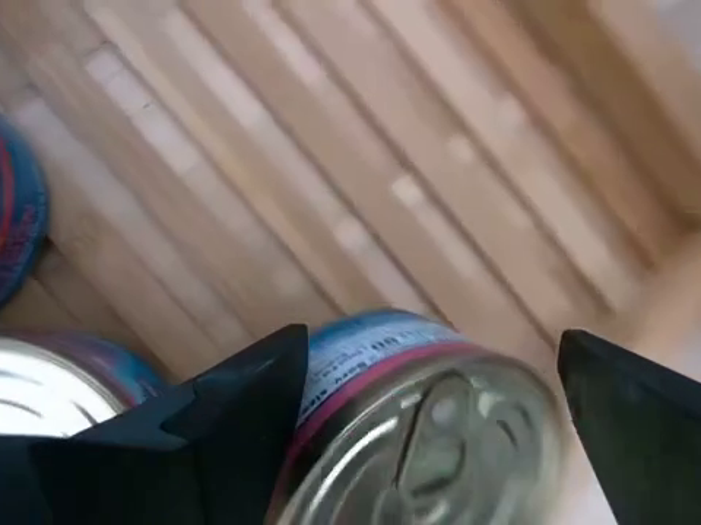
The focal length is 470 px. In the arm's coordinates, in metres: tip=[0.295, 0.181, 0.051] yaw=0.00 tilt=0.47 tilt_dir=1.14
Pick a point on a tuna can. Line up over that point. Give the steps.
Tuna can: at (395, 414)
Going straight down, the gripper lands at: (427, 348)
Error right in the image ≈ -0.010 m
Error up in the image ≈ -0.013 m
Image right, in the arm's axes = (cos(yaw), sin(yaw)) = (cos(0.00), sin(0.00)) = (1.000, 0.000)
Image up, in the arm's axes = (-sin(yaw), cos(yaw)) = (0.000, 1.000)
Move = error right · image right + error up · image up = -0.010 · (1.000, 0.000) + (-0.013) · (0.000, 1.000) = (-0.010, -0.013) m
Target = tip + move = (0.295, 0.181) + (-0.010, -0.013) = (0.285, 0.168) m
Distance to move = √((-0.010)² + (-0.013)²) = 0.016 m
Lined up before the move (within 0.02 m)? 0.016 < 0.02, so yes
